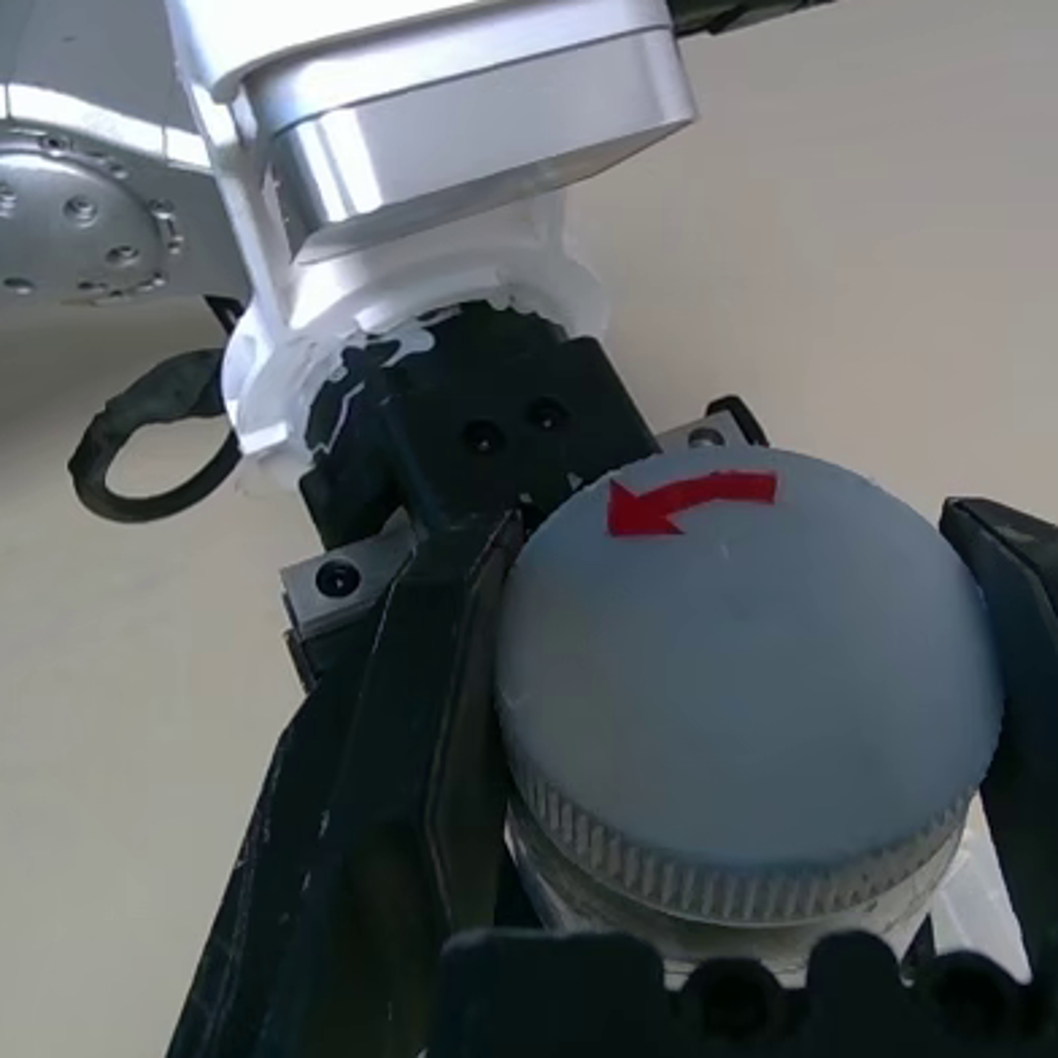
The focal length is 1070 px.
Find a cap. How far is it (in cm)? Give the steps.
Location: (748, 646)
Edge pixels: (499, 627), (976, 793)
Apparent span = sqrt((976 - 499)**2 + (793 - 627)**2) = 505 px
Actual span ~ 4.5 cm
Depth = focal length * actual span / apparent span = 1070 * 4.5 / 505 = 9.5 cm
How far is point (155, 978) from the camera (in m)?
0.268
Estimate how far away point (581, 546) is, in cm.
10.7
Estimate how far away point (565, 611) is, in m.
0.101
